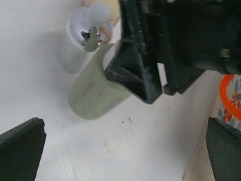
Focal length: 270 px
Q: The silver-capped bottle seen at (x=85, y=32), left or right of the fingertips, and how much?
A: left: 6.0 cm
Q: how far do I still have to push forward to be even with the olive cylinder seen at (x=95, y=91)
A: about 12.9 cm
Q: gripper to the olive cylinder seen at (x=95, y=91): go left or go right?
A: left
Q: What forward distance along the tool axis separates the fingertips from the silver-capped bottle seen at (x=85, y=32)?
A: about 23.0 cm
